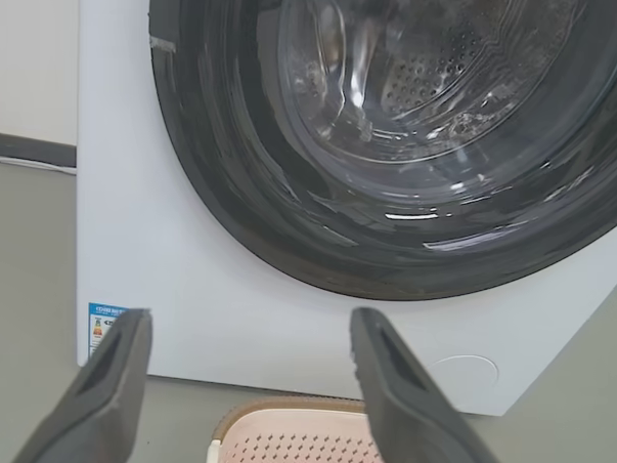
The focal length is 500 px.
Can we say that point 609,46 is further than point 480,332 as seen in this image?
No

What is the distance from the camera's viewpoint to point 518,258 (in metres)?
0.522

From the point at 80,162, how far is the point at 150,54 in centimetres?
12.8

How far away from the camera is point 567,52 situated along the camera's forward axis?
0.463 m

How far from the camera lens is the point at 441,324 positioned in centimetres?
59.9

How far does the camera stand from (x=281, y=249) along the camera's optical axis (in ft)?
1.623

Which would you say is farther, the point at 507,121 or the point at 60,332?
the point at 60,332

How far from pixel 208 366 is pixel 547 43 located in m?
0.500

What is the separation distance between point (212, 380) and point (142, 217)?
10.25 inches

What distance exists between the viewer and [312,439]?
526 mm

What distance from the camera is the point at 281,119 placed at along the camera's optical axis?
1.476 feet

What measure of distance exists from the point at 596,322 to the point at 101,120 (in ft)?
3.075

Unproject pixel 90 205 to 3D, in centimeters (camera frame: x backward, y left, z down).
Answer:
(-46.3, 21.2, -2.6)

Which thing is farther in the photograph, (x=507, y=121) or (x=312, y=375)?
(x=312, y=375)

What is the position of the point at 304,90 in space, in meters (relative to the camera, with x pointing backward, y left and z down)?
(-0.456, 0.005, -0.128)

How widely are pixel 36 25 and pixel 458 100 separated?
682 millimetres

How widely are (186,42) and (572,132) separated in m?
0.358

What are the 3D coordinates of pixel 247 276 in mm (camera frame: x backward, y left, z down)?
(-531, 67, 47)

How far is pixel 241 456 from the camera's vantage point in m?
0.505

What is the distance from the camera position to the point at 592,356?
0.884m

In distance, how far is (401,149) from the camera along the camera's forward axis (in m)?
0.504
